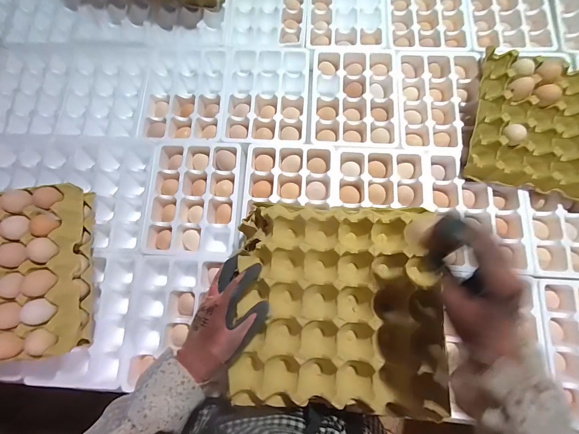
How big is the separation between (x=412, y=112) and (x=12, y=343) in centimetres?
84.4

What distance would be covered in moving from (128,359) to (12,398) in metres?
1.039

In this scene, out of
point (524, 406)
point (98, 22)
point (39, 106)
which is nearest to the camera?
point (524, 406)

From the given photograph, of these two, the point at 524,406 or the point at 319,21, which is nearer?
the point at 524,406

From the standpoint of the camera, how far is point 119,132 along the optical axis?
2.018ft

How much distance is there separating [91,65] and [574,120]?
1054 mm

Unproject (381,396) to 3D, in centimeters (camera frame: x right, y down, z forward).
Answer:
(12.2, 23.6, 36.4)

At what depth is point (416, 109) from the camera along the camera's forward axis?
0.617 m

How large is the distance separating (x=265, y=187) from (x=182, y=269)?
9.47 inches

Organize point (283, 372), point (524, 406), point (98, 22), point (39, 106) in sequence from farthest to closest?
1. point (98, 22)
2. point (39, 106)
3. point (283, 372)
4. point (524, 406)

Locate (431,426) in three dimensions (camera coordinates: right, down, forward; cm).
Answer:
(70.4, 103.9, 137.2)

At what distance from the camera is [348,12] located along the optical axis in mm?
673

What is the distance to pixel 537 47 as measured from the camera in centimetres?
63.5

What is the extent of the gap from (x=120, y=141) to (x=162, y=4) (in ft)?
1.261

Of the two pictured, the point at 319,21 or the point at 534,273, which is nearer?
the point at 534,273

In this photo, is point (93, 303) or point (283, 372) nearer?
point (283, 372)

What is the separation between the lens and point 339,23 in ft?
2.195

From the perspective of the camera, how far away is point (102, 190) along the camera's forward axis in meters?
0.569

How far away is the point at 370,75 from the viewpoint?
0.618m

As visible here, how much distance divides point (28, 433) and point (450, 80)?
6.041 ft

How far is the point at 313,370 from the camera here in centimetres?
40.2

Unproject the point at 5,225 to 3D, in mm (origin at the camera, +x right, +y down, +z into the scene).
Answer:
(-462, 15, 450)

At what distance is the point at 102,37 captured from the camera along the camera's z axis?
683 millimetres
